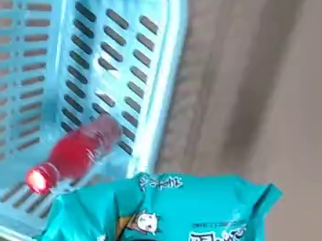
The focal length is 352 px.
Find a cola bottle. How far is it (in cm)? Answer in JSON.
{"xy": [73, 153], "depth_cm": 39.7}
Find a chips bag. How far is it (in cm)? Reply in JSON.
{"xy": [164, 233], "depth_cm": 15.0}
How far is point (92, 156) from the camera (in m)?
0.41
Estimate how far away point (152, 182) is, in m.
0.16
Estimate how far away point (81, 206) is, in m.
0.15
